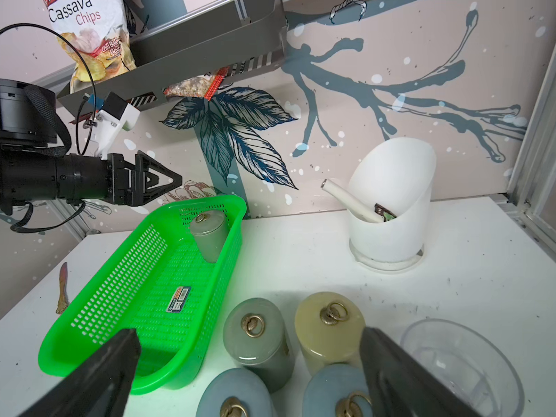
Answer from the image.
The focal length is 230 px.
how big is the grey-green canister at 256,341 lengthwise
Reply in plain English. About 10.5 cm.
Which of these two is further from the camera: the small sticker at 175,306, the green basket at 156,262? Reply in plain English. The green basket, it's more distant.
